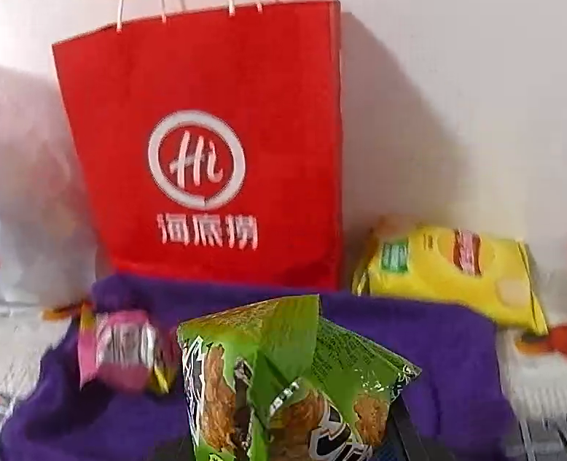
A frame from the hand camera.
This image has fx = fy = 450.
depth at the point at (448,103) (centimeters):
39.9
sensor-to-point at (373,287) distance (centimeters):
39.8
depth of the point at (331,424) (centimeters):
7.4
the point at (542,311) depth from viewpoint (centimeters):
40.6
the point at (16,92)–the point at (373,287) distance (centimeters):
41.7
